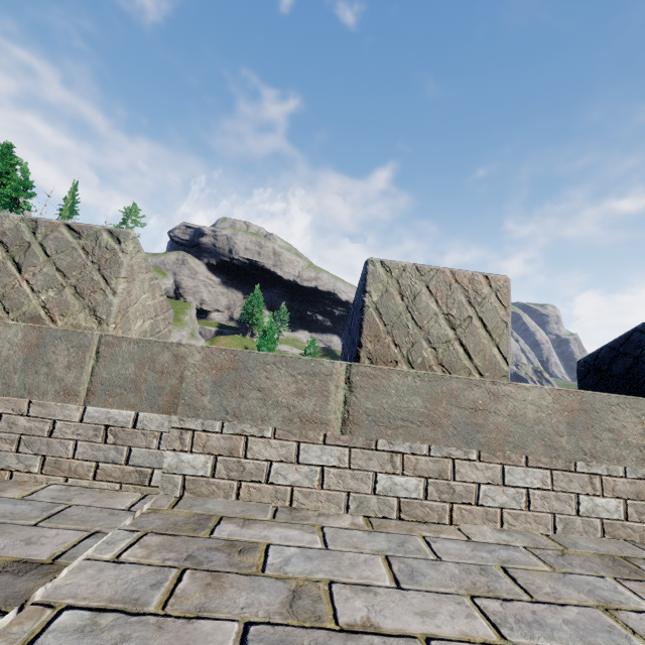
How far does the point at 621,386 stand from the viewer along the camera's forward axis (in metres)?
3.49

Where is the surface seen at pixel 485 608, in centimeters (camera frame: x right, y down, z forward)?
(71, 125, 141)

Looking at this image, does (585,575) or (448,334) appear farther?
(448,334)

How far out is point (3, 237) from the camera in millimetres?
2832

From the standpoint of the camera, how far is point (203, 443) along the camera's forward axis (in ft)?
7.51

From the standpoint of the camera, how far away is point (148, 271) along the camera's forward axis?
325 centimetres

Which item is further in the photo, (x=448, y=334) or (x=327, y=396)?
(x=448, y=334)

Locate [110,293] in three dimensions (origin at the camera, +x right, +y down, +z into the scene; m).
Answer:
(-1.84, -0.25, 2.80)

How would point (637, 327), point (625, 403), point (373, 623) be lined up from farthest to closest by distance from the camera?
point (637, 327), point (625, 403), point (373, 623)

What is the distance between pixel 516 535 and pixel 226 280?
80.4 metres

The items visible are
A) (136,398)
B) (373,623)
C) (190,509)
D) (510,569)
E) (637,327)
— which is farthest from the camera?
(637,327)

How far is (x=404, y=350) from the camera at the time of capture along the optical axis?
277cm

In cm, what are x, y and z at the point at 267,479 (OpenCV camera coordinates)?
(-39, 110, 227)

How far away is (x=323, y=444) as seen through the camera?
2336 millimetres

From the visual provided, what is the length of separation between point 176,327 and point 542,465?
54.1 m

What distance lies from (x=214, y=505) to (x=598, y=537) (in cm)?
274

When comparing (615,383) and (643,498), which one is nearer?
(643,498)

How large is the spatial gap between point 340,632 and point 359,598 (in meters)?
0.24

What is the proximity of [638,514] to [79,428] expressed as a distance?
4108 mm

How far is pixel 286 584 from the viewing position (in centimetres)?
144

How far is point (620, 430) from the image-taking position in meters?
2.48

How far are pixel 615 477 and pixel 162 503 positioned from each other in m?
3.25

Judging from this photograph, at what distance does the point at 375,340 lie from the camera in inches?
109
